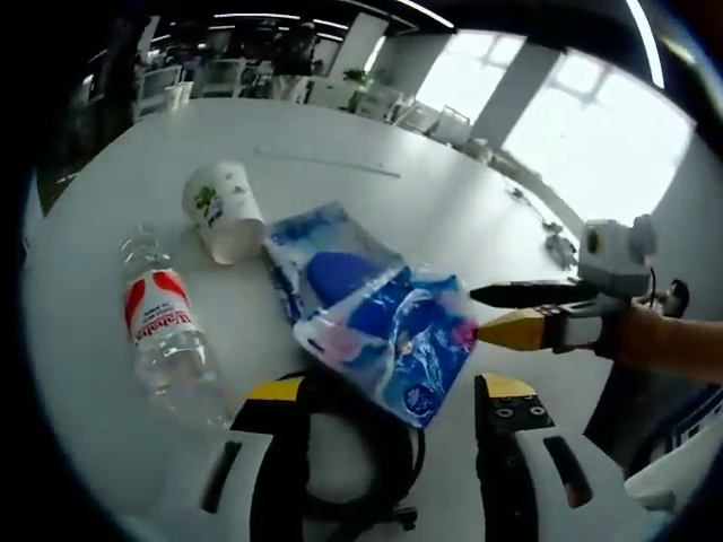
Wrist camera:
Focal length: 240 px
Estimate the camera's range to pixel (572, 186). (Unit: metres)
From the viewpoint of this photo, pixel (572, 186) is 1.62 metres away.
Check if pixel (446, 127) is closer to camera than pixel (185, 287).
no
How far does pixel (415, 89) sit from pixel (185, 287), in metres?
The distance separating pixel (185, 287) and pixel (415, 89) is roughly 5.01 metres.
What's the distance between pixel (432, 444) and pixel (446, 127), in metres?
The straight-line distance between pixel (432, 444) and pixel (446, 127) is 2.40 metres.
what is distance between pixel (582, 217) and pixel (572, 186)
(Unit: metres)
Straight-line distance, pixel (582, 217) to pixel (572, 186): 0.31 metres.
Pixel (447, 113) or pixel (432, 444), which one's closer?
Of the two, pixel (432, 444) and pixel (447, 113), the one nearest the camera is pixel (432, 444).
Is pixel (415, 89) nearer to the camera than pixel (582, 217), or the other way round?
When pixel (582, 217) and pixel (415, 89) are compared by distance to the camera, the closer is pixel (582, 217).
